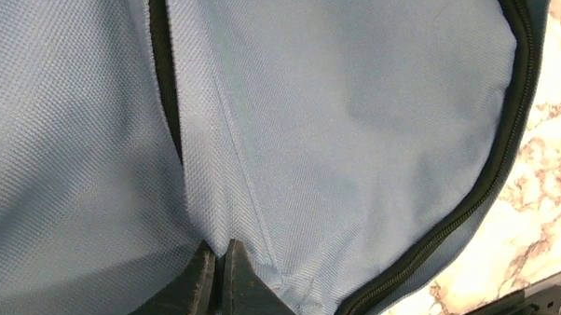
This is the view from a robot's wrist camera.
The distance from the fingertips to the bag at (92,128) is 6.3 centimeters.
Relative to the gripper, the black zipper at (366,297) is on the right.
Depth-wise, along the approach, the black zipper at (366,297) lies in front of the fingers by 1.4 centimeters.
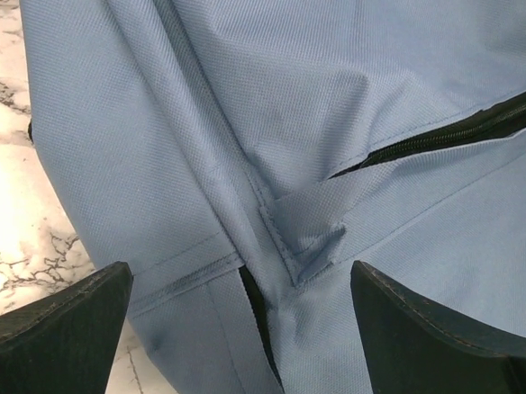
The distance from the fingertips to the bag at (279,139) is 5.4 centimeters.
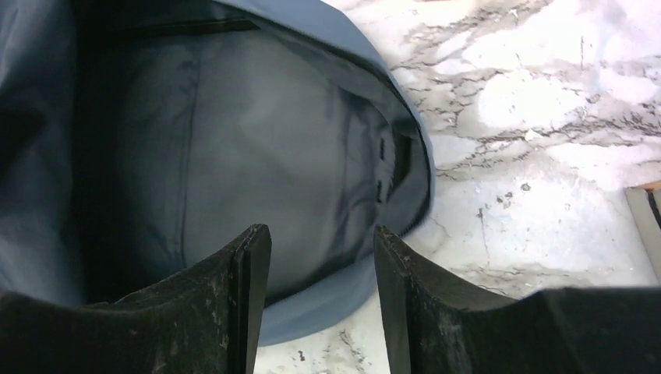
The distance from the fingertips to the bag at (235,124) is 17.9 centimeters.
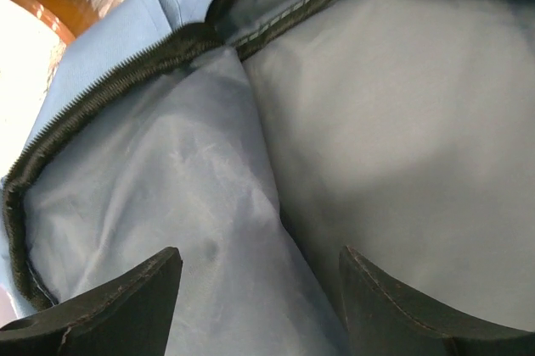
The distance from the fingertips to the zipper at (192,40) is 11.2 centimeters.
